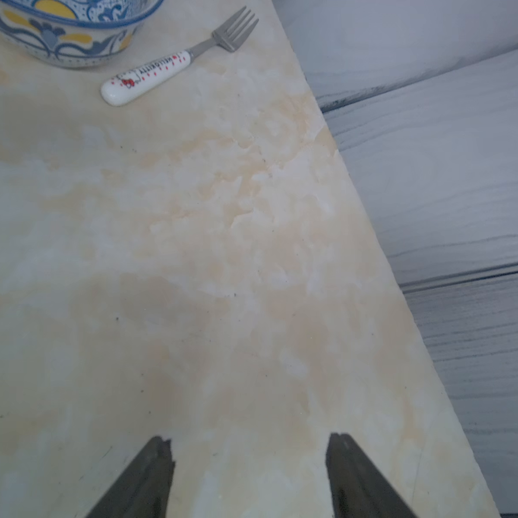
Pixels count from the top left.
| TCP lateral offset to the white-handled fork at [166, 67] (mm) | 65 left |
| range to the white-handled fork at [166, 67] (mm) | 213 |
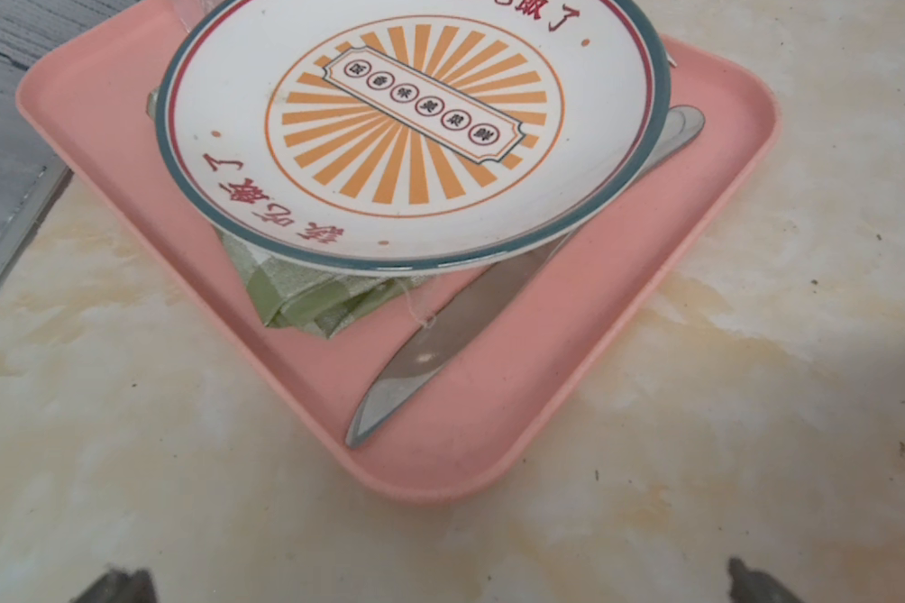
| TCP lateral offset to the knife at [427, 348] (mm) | 7 right |
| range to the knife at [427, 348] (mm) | 196 |
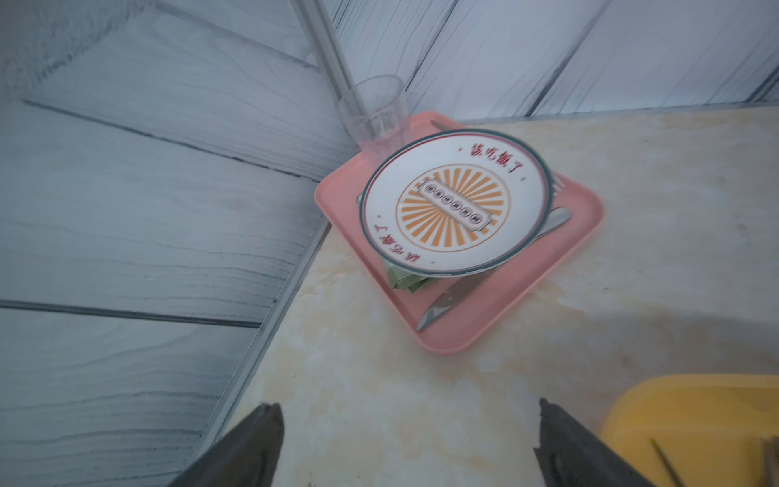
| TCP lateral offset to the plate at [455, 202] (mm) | 64 right |
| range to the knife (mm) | 252 |
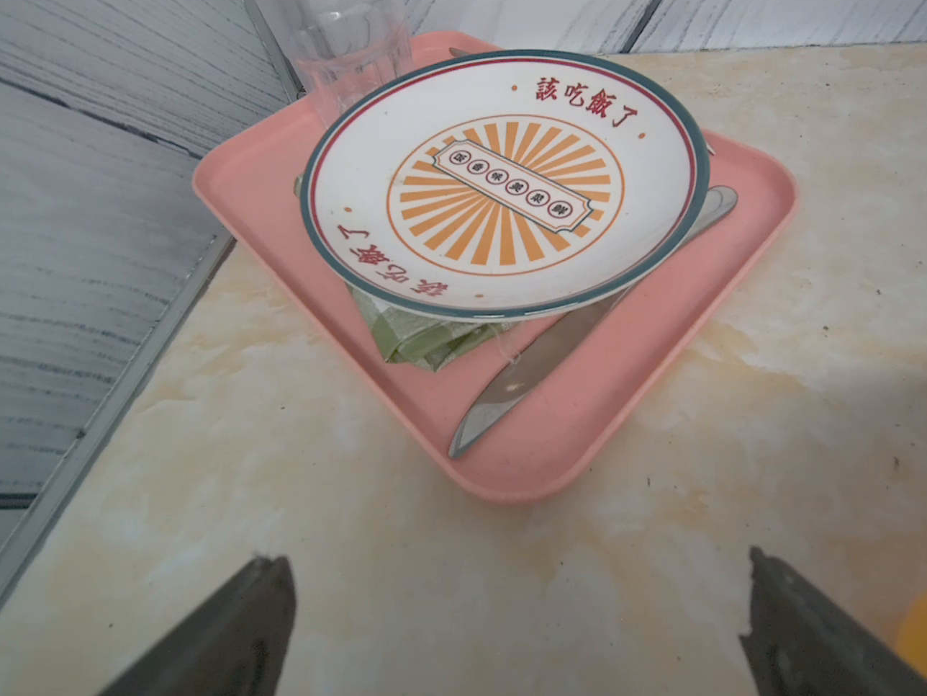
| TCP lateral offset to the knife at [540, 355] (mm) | 19 right |
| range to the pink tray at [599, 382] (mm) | 196 |
